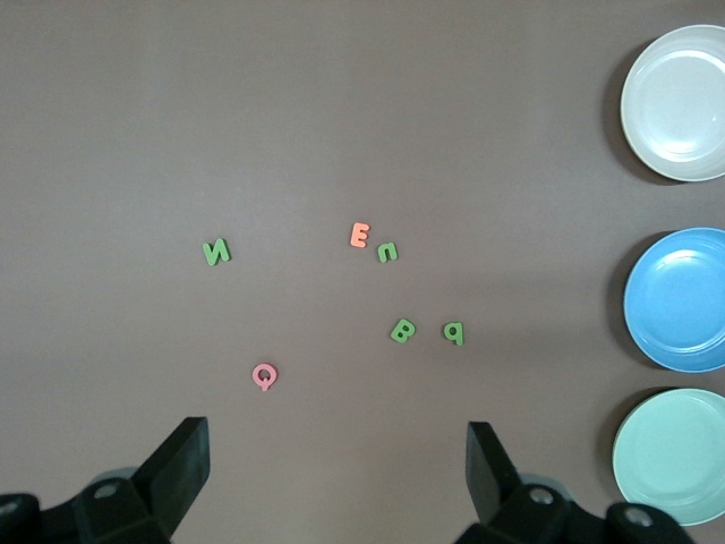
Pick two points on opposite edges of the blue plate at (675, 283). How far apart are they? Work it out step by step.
Physical size ~ 18.8 cm
Opposite edges: (674, 232), (674, 370)
Apparent size = 370 - 232 = 138 px
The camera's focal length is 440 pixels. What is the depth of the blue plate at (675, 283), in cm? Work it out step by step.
Distance from the camera = focal length * physical size / apparent size = 440 * 18.8 / 138 = 59.9 cm
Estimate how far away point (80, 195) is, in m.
0.601
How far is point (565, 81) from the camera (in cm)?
59.0
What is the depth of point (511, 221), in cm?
60.4
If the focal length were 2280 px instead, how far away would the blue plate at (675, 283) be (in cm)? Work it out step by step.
Distance from the camera = focal length * physical size / apparent size = 2280 * 18.8 / 138 = 310.6 cm
